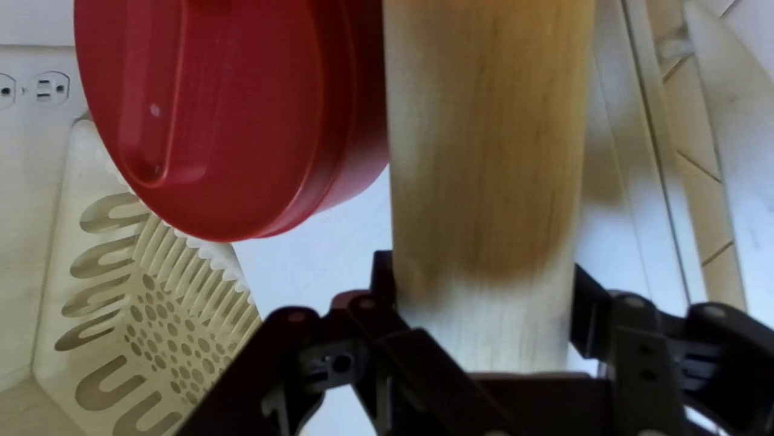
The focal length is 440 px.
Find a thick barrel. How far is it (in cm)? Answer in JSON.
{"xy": [483, 151], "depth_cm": 10.9}
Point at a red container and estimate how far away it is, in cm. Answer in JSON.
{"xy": [230, 121], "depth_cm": 15.1}
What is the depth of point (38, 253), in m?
0.501
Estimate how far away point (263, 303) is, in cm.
26.1
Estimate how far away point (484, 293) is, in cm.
12.3
